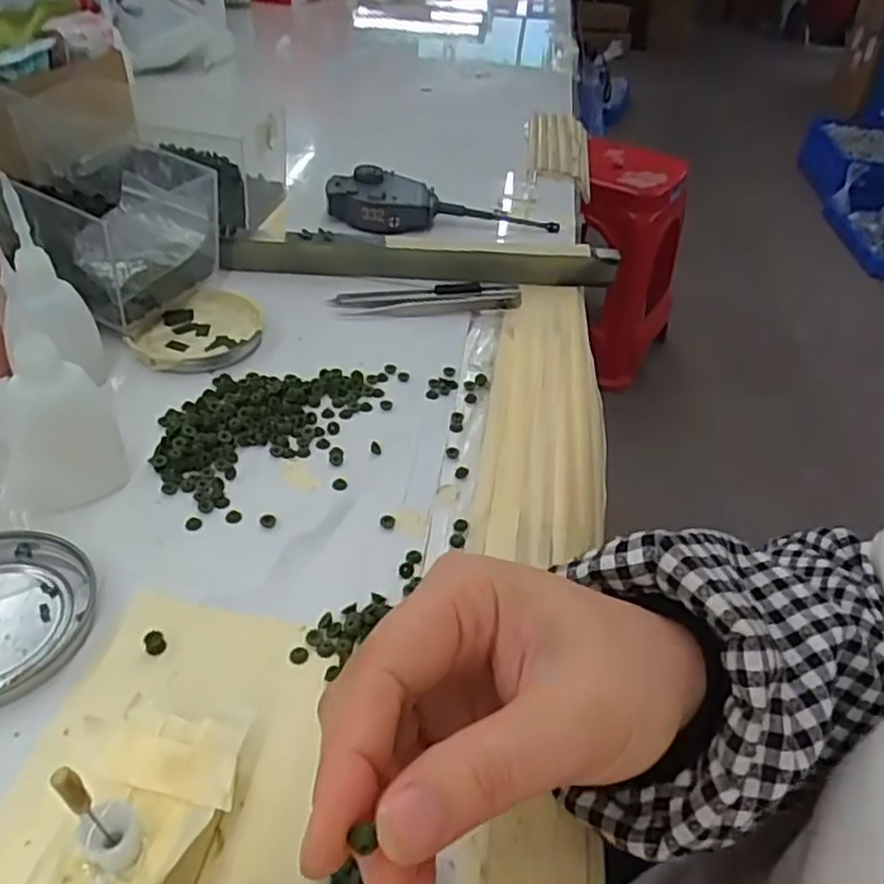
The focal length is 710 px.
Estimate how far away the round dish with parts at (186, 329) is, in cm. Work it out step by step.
Opposite edges: (150, 367), (252, 300)
Actual size ≈ 7.5 cm
Size in pixels = sqrt((252 - 150)^2 + (367 - 300)^2) = 122 px
Depth = focal length * actual size / size in pixels = 710 * 7.5 / 122 = 43.6 cm
